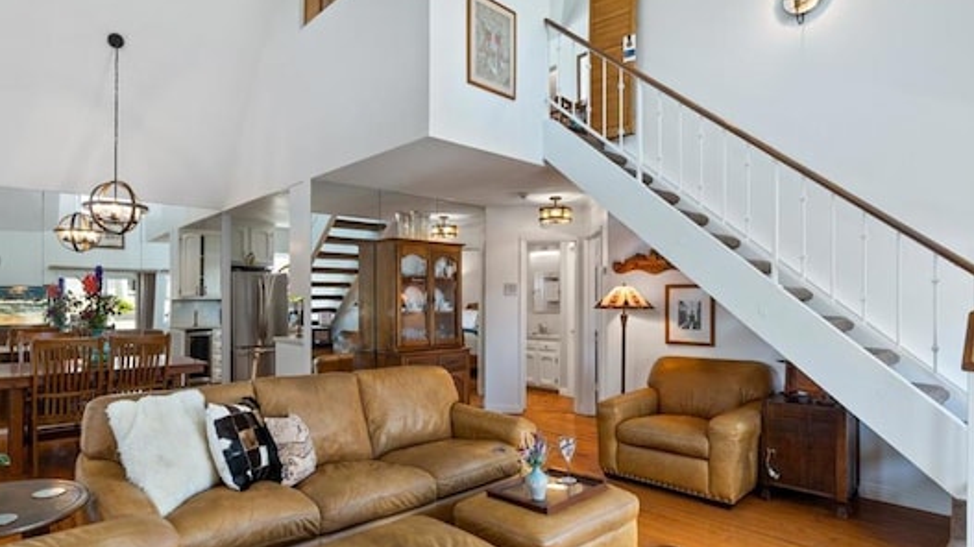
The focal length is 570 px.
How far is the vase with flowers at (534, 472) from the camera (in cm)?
254.7
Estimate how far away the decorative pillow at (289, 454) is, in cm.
277.9
